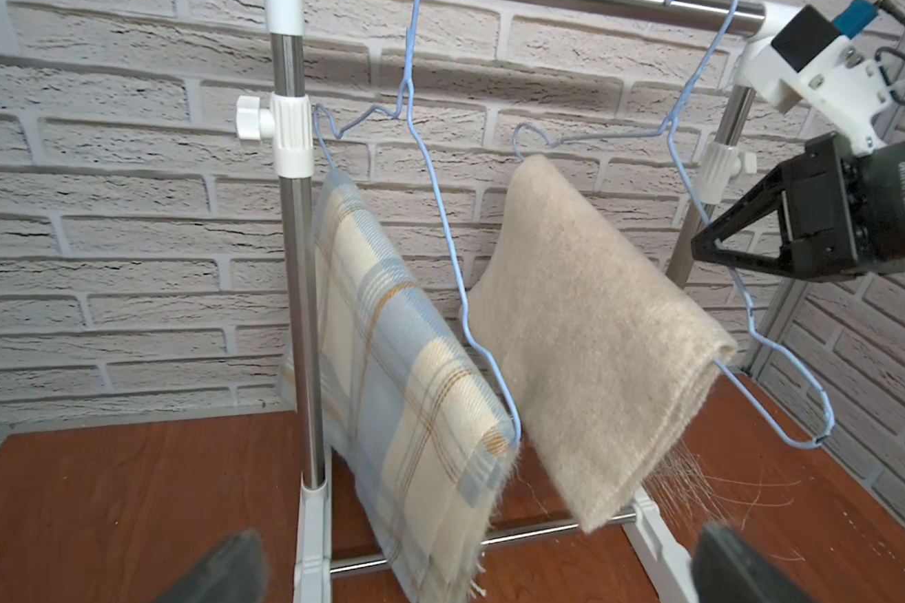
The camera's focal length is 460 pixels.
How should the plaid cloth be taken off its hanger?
Grip the fabric gently and slide it off the hanger's open end, taking care not to snag the fringe.
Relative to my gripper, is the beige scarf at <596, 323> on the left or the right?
Right.
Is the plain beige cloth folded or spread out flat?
It is folded over a hanger.
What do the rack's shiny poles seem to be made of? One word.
Metal
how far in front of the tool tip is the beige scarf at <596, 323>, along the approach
21.8cm.
